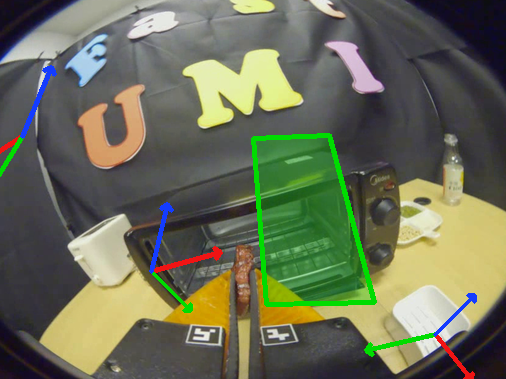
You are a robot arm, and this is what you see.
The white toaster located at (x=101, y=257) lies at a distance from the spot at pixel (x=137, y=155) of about 39 cm.
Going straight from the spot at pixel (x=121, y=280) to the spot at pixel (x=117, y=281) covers 1 cm.
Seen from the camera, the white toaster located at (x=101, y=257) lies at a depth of 34 cm.
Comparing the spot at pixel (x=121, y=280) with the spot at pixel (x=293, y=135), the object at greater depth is the spot at pixel (x=293, y=135).
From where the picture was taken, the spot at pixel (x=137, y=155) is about 56 cm away.
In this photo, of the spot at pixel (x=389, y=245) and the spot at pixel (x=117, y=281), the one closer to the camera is the spot at pixel (x=389, y=245).
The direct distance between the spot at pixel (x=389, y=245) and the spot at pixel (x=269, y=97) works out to 56 cm.
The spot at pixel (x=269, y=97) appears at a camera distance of 56 cm.
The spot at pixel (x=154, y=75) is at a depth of 52 cm.
